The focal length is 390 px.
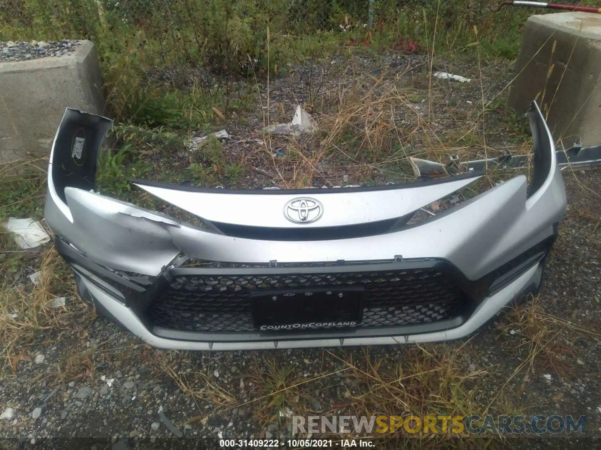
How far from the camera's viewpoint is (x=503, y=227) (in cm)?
125

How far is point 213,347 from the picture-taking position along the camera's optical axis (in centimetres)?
138

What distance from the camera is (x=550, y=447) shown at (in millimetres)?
1419

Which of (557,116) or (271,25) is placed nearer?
(557,116)

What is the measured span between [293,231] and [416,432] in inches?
37.2

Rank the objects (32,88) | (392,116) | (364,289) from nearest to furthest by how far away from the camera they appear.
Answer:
(364,289), (32,88), (392,116)

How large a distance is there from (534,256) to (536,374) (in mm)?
571

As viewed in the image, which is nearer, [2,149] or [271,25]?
[2,149]

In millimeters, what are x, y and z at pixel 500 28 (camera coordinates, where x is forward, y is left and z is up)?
(5414, -2795, 2742)

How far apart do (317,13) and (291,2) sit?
681 millimetres

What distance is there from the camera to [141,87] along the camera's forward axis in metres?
3.13

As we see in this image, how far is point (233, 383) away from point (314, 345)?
0.46 meters

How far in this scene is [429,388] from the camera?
158 centimetres

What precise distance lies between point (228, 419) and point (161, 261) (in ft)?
2.46

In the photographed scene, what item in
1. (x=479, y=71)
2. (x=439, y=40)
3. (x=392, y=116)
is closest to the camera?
(x=392, y=116)

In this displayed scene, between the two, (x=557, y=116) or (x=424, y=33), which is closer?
(x=557, y=116)

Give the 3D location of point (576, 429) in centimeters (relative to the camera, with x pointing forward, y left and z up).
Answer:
(146, -104, -77)

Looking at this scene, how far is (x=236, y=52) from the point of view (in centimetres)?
379

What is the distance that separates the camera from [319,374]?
166 cm

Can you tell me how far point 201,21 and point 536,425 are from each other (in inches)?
159

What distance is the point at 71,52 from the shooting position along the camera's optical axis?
8.74ft

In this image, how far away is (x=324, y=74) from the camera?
12.7 feet

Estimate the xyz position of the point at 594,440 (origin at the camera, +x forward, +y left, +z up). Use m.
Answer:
(1.43, -1.08, -0.79)
